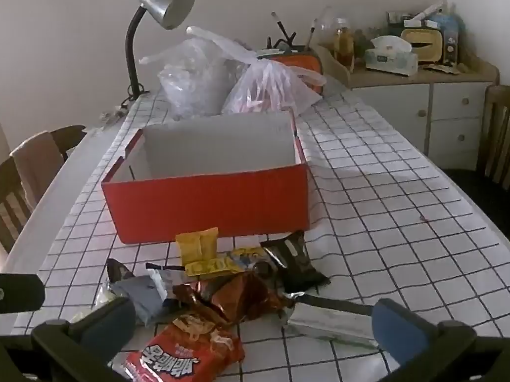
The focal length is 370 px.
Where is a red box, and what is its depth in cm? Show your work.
Pixel: (234, 174)
Endpoints: (101, 185), (308, 169)
Size in pixels = √((308 - 101)² + (185 - 169)²) = 208 px
True size ≈ 27.2 cm
Distance from the camera = focal length × true size / size in pixels = 370 × 27.2 / 208 = 48.4 cm
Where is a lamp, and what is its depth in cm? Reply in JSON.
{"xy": [168, 2], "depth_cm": 83.8}
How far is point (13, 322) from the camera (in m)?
0.408
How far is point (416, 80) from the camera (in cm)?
103.4
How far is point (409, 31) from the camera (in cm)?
109.1
